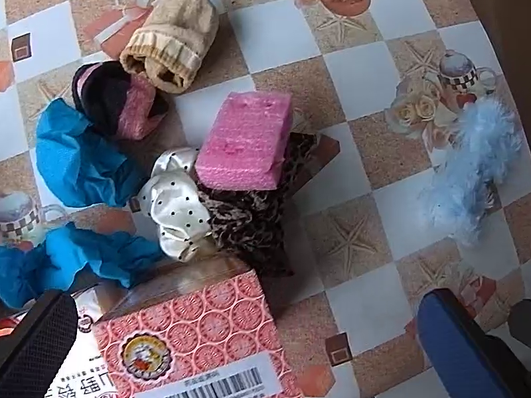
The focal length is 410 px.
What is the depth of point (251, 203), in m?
0.253
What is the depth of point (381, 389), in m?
0.309
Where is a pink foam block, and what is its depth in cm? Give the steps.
Location: (251, 139)
Opposite edges: (208, 132), (285, 148)
Apparent size = √((285 - 208)² + (148 - 132)²) = 79 px
True size ≈ 4.7 cm
Distance from the camera = focal length · true size / apparent size = 410 · 4.7 / 79 = 24.4 cm
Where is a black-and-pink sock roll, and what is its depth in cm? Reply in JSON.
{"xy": [118, 96], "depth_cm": 28.1}
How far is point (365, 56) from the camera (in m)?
0.343
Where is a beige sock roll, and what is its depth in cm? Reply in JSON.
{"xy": [171, 43], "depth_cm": 26.9}
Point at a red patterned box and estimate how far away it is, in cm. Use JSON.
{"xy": [204, 361], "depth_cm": 16.0}
